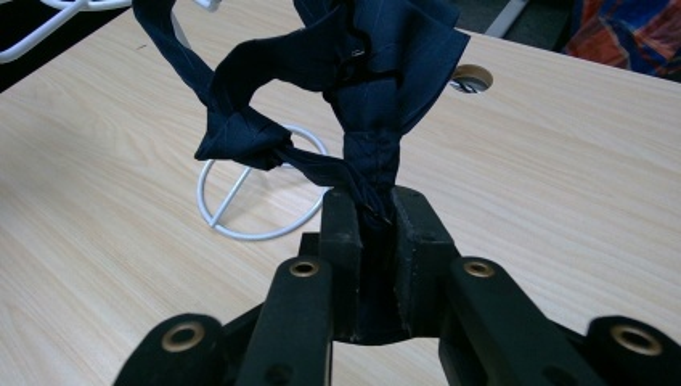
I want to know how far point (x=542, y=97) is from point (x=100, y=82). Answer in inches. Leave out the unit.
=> 21.4
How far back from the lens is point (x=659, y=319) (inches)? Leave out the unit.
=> 9.5
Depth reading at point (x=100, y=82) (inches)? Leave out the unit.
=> 18.3
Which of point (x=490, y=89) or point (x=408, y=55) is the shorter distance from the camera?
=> point (x=408, y=55)
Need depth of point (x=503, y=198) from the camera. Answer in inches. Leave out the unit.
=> 11.9
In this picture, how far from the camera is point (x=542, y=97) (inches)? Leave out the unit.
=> 14.2
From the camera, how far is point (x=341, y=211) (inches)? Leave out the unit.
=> 3.5
